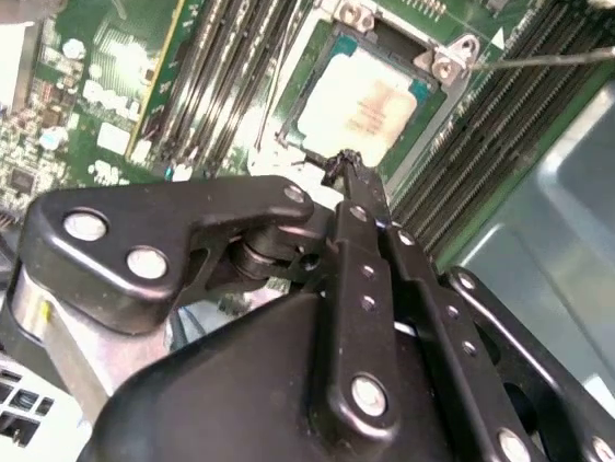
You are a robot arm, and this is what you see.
Query: the depth at the surface at [349, 124] in centimeters?
Result: 19.4 cm.
Query: the depth at the surface at [267, 365] in centimeters?
Result: 7.0 cm.
Query: the depth at the surface at [169, 175] in centimeters?
Result: 20.5 cm.
Query: the depth at the surface at [165, 83] in centimeters?
Result: 17.7 cm.
Query: the depth at the surface at [371, 165] in centimeters?
Result: 20.5 cm.
